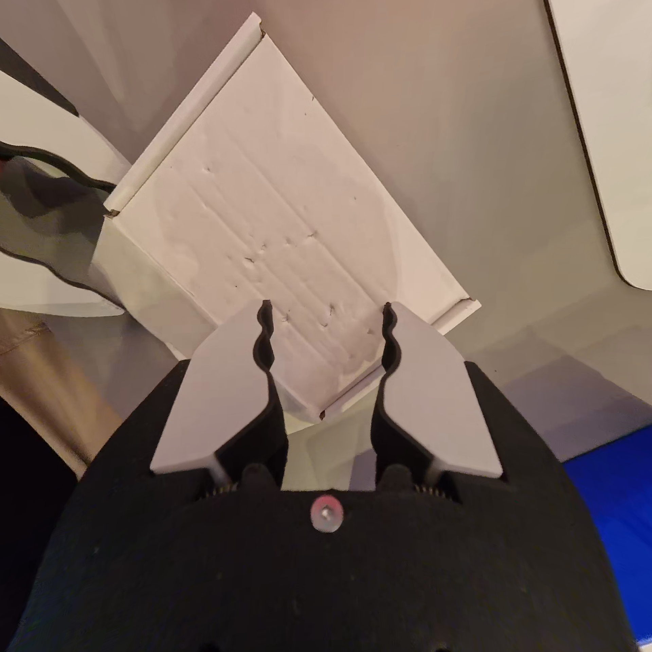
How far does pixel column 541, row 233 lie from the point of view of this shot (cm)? Roughly 18 cm from the viewpoint.
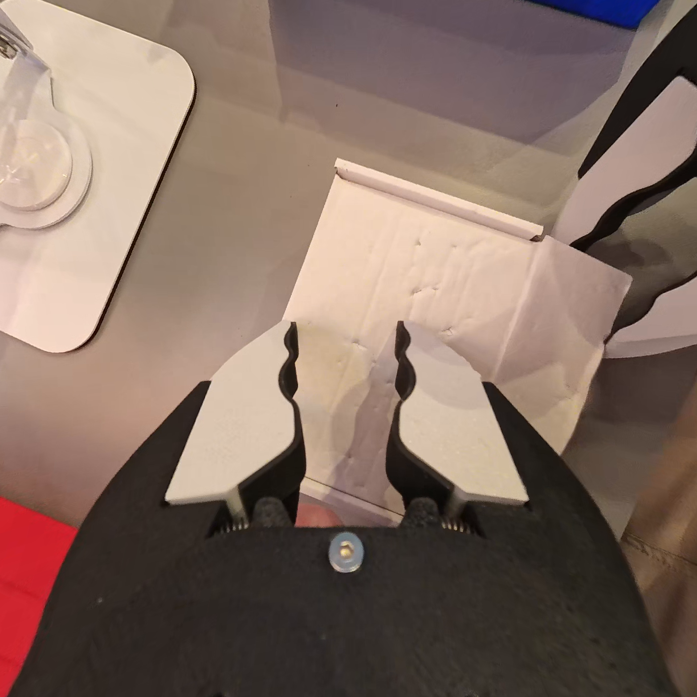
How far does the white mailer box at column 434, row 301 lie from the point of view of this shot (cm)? Roughly 14 cm from the viewpoint.
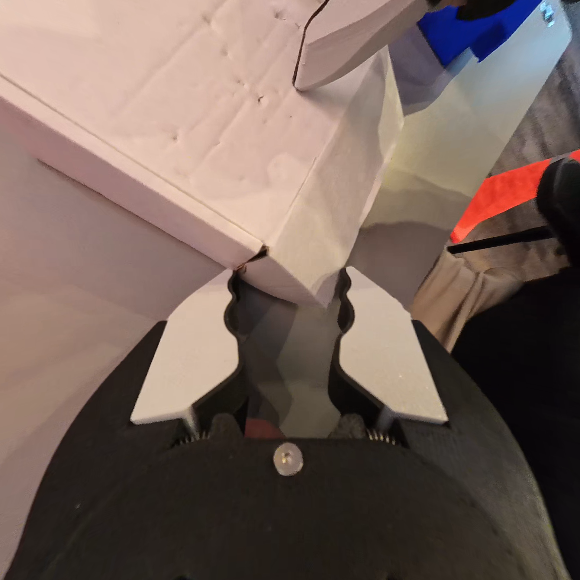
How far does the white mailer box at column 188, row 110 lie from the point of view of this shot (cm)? Roughly 9 cm from the viewpoint.
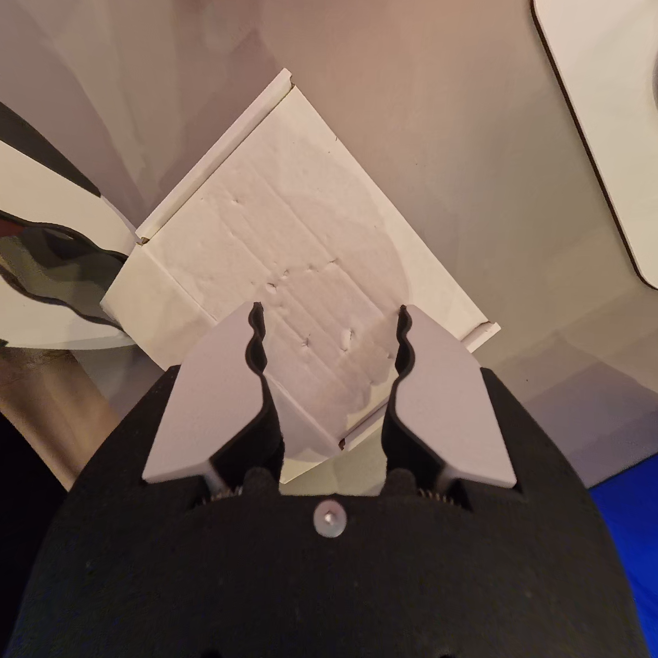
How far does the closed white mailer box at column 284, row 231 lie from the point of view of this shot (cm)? Roughly 14 cm from the viewpoint.
